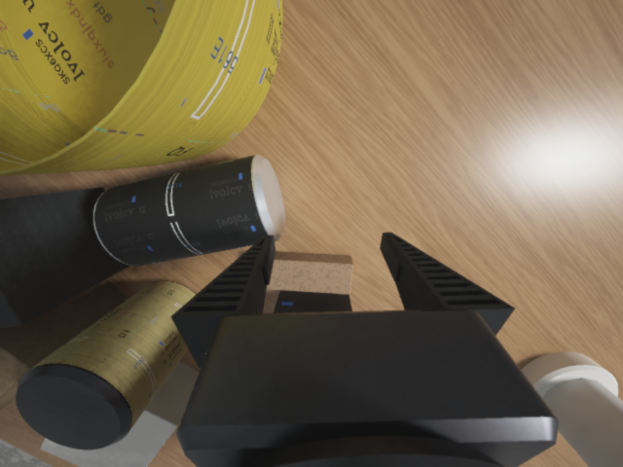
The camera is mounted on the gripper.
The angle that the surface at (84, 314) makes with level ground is 90°.
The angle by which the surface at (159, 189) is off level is 46°.
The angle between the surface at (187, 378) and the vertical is 0°.
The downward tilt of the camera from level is 72°.
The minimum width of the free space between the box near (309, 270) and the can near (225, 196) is 20 millimeters.
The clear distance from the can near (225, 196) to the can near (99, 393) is 36 millimeters.
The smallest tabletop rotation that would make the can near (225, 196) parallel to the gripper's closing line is 10°.
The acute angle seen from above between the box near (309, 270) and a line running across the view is 3°.
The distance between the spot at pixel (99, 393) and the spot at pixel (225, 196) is 142 millimeters.
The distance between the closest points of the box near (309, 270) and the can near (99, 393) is 72 millimeters.
